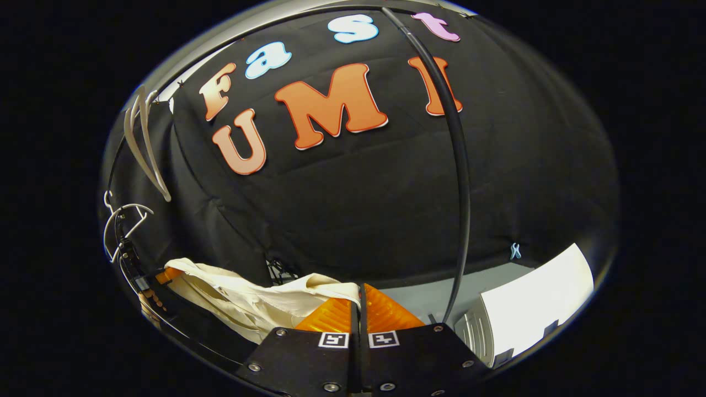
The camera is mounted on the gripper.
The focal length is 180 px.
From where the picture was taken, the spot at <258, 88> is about 51.7 centimetres away.
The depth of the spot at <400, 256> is 97.4 centimetres.
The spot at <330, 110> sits 57.5 centimetres from the camera.
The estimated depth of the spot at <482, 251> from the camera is 93.0 centimetres.
